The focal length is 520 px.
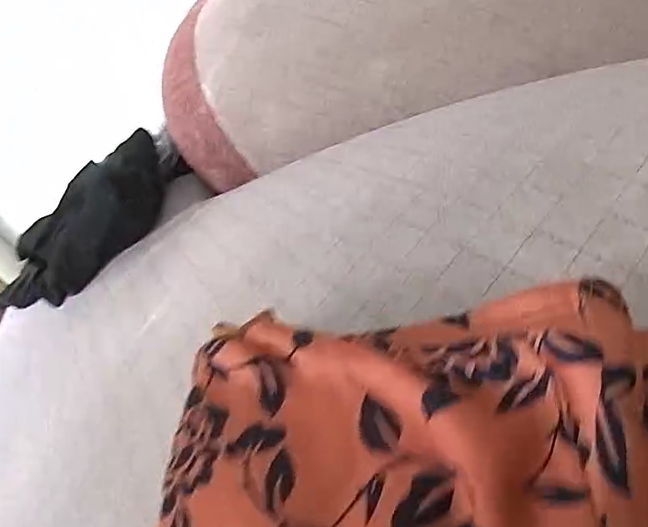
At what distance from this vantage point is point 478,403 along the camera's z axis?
175mm

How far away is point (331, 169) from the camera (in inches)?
19.79

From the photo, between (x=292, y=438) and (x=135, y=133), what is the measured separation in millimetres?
568

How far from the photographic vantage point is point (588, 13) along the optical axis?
0.420 metres

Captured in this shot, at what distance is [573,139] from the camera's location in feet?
1.147

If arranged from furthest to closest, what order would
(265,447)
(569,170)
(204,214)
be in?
(204,214), (569,170), (265,447)

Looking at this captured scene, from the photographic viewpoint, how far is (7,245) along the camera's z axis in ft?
3.985

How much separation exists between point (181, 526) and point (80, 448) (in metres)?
0.272

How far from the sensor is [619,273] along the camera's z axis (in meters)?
0.249

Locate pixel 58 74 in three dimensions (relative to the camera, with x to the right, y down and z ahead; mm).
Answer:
(-524, -404, 868)

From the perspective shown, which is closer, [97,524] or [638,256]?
[638,256]

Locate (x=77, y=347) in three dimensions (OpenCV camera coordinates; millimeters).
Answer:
(-295, 77, 558)

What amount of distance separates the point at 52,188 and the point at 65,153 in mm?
115

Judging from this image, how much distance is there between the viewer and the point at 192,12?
0.628 m

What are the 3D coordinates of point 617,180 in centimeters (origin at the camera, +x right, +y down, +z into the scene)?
(18.4, -6.5, 29.7)

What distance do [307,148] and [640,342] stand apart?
1.498 feet

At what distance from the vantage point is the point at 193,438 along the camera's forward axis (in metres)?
0.241

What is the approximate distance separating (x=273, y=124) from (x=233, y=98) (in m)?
0.058

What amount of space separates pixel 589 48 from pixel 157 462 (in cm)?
53.1

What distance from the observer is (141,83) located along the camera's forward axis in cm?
88.0

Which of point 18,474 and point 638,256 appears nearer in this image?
point 638,256

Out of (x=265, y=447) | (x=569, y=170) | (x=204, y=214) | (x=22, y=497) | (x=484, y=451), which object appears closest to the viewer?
(x=484, y=451)

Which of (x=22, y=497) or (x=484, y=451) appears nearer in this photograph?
(x=484, y=451)
